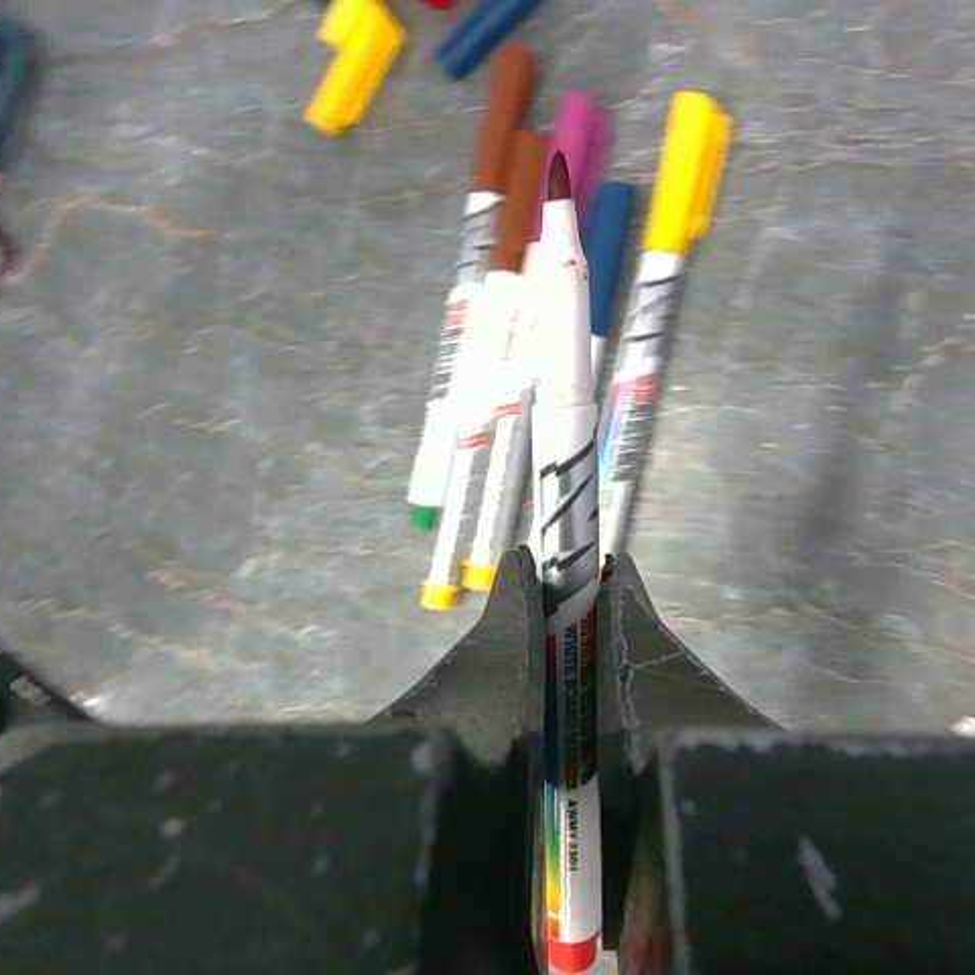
| max dimension of the yellow cap at pixel (697, 137) (cm) | 4 |
| the dark blue cap at pixel (476, 45) distance from the yellow cap at pixel (697, 137) (cm) | 8 |
